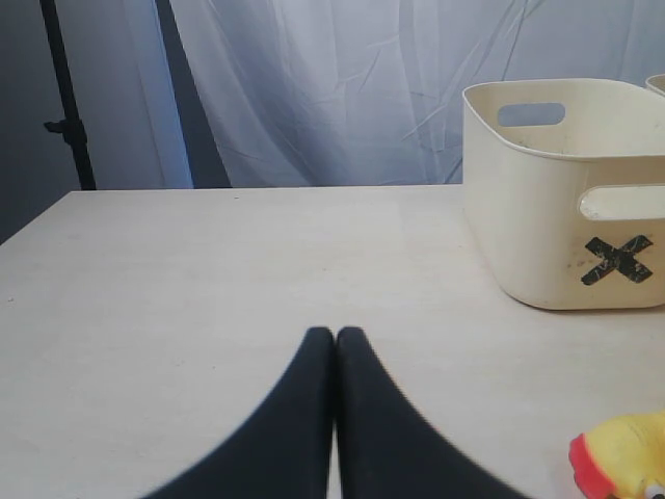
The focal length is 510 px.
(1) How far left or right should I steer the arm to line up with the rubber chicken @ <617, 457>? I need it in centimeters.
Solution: 15.3 centimetres to the right
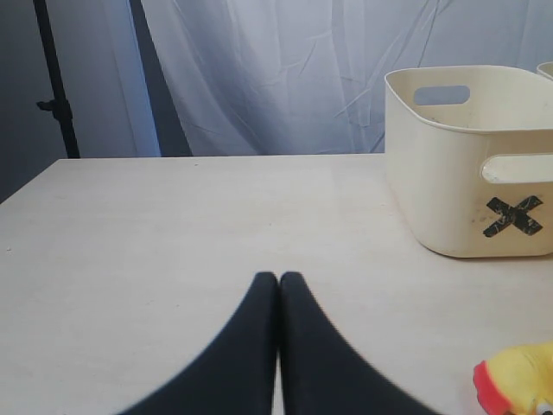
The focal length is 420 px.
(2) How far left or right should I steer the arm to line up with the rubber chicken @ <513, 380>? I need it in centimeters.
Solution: 15.3 centimetres to the right
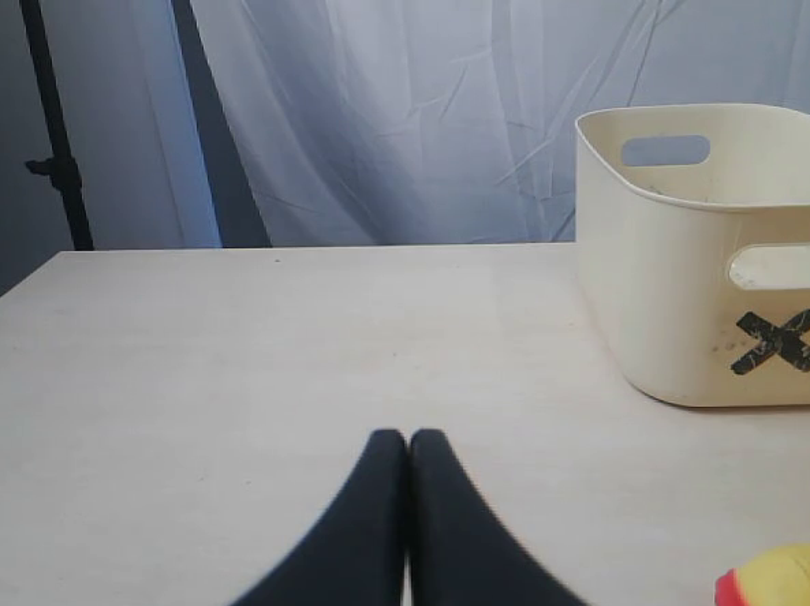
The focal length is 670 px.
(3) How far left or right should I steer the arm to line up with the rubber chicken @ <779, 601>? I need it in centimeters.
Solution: 15.3 centimetres to the right
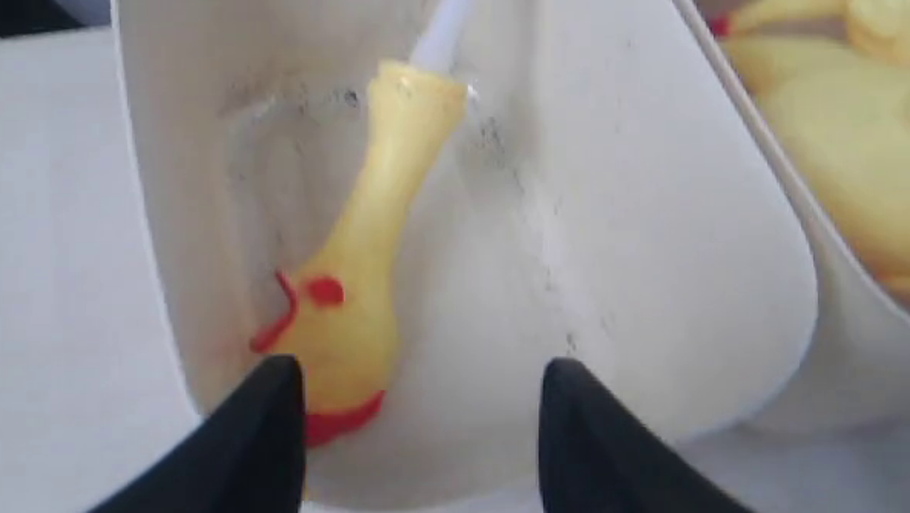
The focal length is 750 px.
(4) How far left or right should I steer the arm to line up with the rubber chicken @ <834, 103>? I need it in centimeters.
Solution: 14.7 centimetres to the right
